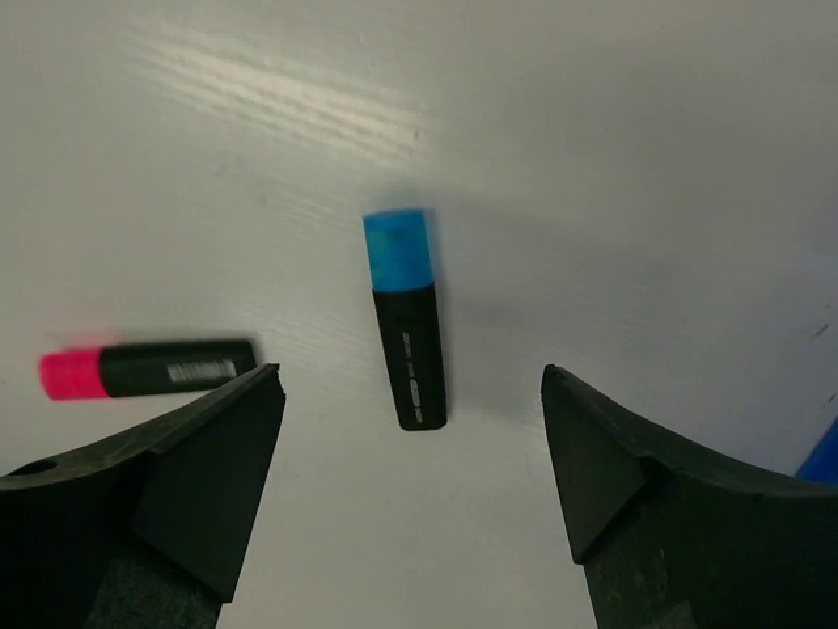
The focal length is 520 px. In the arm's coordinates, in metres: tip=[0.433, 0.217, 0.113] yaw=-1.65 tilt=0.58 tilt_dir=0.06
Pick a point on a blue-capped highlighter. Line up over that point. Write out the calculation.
Blue-capped highlighter: pixel (397, 235)
Where the gripper would land: (435, 300)
Error right in the picture ≈ -0.015 m
Error up in the picture ≈ 0.029 m
Picture right, in the arm's axes = (cos(yaw), sin(yaw)) = (cos(-1.65), sin(-1.65)) = (-0.079, -0.997)
Picture up, in the arm's axes = (-sin(yaw), cos(yaw)) = (0.997, -0.079)
Move = error right × picture right + error up × picture up = -0.015 × (-0.079, -0.997) + 0.029 × (0.997, -0.079) = (0.030, 0.013) m
Goal = tip + move = (0.433, 0.217) + (0.030, 0.013) = (0.463, 0.230) m
Length of the move = √(0.030² + 0.013²) = 0.033 m
Lined up before the move (within 0.02 m)? 0.033 ≥ 0.02, so no
